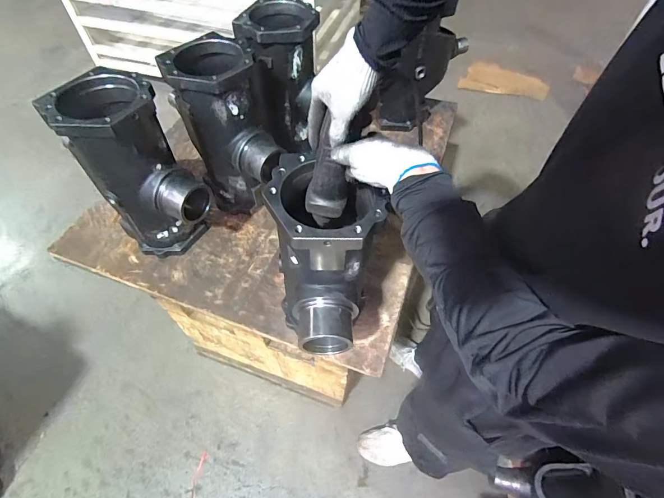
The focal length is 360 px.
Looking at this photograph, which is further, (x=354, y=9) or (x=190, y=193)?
(x=354, y=9)

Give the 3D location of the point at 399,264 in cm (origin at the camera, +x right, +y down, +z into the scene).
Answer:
(18.0, 4.1, 95.8)

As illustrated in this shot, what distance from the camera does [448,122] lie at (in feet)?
4.180

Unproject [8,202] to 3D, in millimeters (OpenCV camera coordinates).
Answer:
(-1716, -245, 1891)

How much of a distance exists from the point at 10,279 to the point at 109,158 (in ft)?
3.962

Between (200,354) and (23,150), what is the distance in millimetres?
1794

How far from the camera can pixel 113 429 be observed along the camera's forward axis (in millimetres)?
1149

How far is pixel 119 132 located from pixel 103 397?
0.981 m

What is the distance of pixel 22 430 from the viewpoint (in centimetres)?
113.5

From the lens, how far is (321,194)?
0.566 m

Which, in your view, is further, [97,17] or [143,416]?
[97,17]

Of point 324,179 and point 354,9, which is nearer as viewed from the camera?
point 324,179

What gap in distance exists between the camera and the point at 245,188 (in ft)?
3.203

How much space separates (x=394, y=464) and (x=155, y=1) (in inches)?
99.86

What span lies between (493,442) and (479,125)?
75.05 inches

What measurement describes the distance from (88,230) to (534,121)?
2295 millimetres

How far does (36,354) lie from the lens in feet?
4.240

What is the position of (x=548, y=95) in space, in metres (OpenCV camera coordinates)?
(1.360, -0.963, 2.240)

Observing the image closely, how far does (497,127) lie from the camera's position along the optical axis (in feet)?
6.735

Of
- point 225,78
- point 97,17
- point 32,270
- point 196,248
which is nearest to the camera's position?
point 225,78

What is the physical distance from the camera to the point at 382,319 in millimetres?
867

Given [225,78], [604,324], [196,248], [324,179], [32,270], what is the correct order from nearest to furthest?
[604,324], [324,179], [225,78], [196,248], [32,270]

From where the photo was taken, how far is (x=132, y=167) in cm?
74.4
